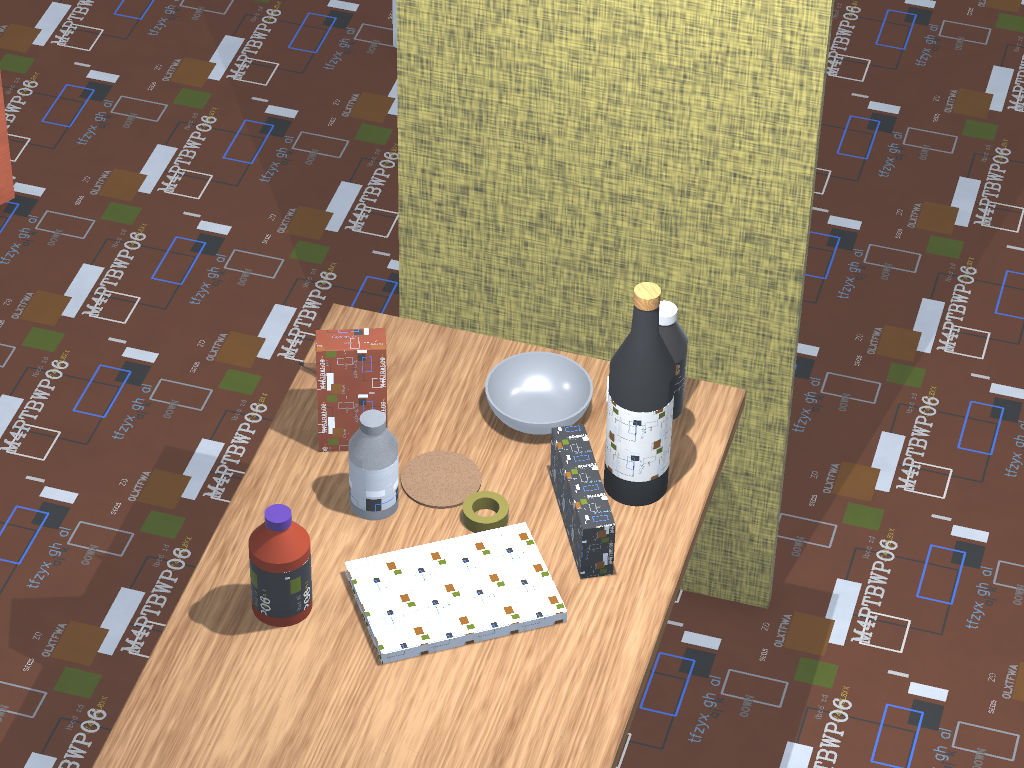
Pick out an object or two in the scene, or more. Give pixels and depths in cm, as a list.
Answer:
- box [582,501]: 354.5 cm

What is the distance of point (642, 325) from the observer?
3499mm

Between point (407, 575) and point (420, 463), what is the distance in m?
0.20

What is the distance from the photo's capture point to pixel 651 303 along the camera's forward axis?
3.48m

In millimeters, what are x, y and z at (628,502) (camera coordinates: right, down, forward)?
(137, 139, 3655)

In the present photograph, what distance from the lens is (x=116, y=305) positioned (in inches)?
194.73

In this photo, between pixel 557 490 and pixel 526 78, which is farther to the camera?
pixel 526 78

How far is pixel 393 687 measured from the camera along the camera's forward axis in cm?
344.0

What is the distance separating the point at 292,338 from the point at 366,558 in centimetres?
137.1

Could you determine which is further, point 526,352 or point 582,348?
point 582,348

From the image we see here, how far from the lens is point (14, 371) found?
4.83m

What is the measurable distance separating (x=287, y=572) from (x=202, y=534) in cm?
114.2

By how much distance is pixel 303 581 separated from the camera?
11.394 ft

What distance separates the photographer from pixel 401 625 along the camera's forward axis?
11.439 feet

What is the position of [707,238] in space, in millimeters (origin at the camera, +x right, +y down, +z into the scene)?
(255, -190, 4062)

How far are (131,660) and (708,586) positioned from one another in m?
0.83

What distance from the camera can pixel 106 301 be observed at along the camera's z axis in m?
4.95

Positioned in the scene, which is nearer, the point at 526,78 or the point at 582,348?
the point at 526,78
